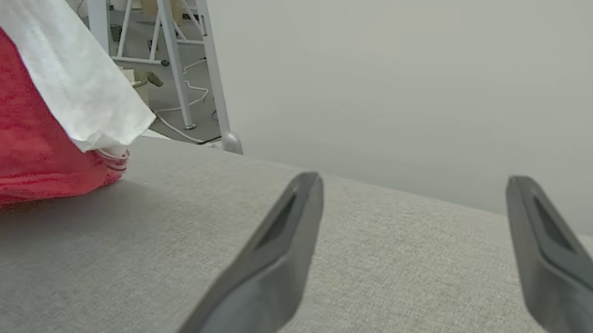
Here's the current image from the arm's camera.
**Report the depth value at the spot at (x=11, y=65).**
Approximately 33.3 cm

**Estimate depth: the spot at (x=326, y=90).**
Approximately 70.1 cm

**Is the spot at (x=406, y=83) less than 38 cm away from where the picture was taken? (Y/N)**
N

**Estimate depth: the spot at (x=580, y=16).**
Approximately 42.6 cm

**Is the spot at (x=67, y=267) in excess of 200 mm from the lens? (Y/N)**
Y

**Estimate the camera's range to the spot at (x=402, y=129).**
Approximately 63.6 cm

